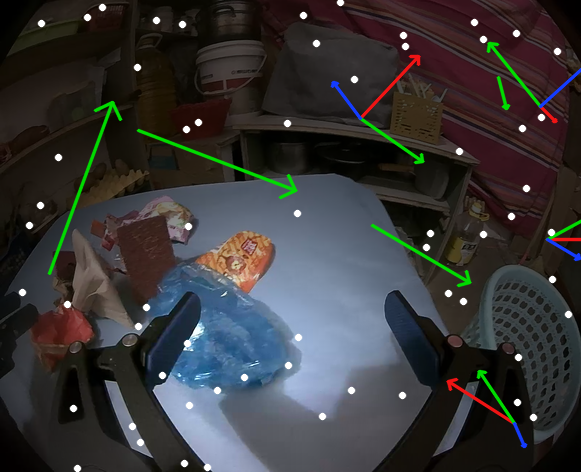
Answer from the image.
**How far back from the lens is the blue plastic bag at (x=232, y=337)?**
119 millimetres.

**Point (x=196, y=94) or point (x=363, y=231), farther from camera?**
Point (x=196, y=94).

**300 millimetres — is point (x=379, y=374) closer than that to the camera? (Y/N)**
Y

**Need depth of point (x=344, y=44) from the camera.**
Estimated at 508 millimetres.

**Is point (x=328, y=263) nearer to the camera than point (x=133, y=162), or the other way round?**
Point (x=328, y=263), by the look of it.

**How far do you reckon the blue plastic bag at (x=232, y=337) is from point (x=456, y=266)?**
They're about 1113 millimetres apart.

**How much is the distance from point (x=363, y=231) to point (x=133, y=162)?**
The distance is about 842 millimetres.

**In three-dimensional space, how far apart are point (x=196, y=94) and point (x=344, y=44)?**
That's roughly 671 millimetres.

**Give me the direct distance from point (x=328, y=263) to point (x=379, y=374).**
Approximately 132 millimetres.

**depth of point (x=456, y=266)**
I'd estimate 852 millimetres.

